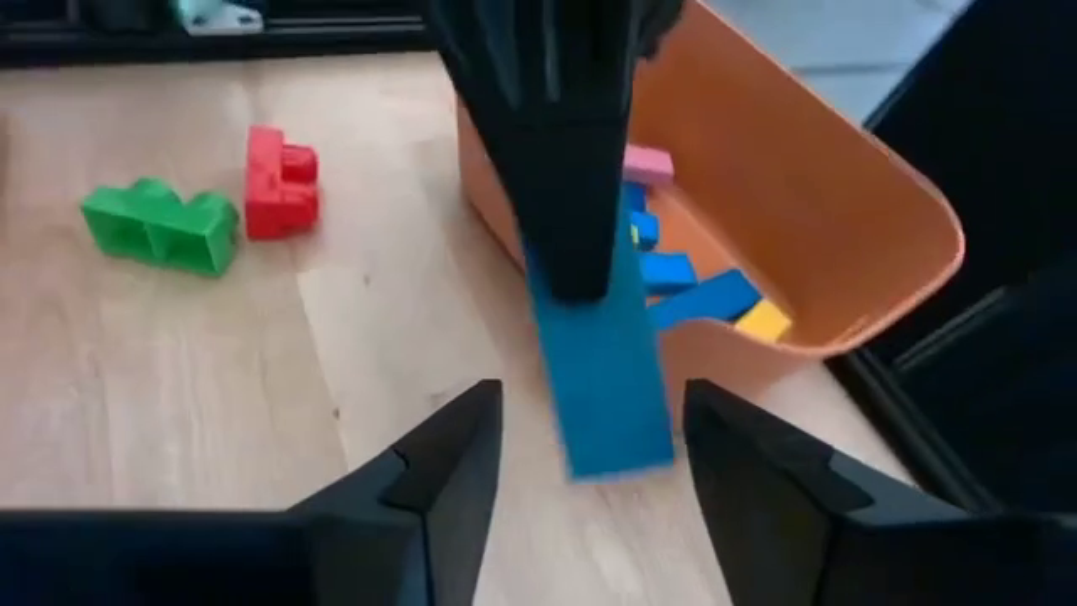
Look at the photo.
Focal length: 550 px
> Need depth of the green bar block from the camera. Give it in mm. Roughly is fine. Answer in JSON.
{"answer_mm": 277}
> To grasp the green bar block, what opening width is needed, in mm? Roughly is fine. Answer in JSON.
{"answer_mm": 44}
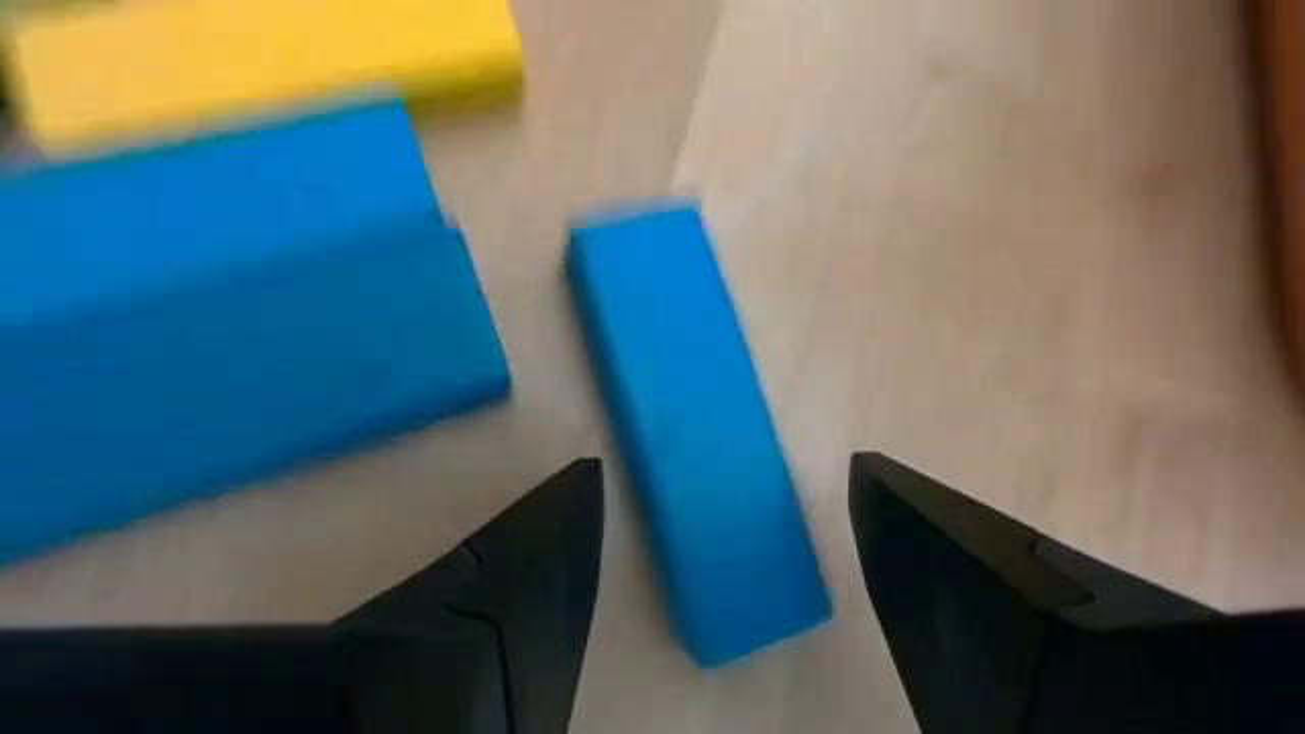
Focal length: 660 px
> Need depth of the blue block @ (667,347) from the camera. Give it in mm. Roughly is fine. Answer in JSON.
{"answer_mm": 111}
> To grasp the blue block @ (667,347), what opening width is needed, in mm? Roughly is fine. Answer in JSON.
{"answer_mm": 25}
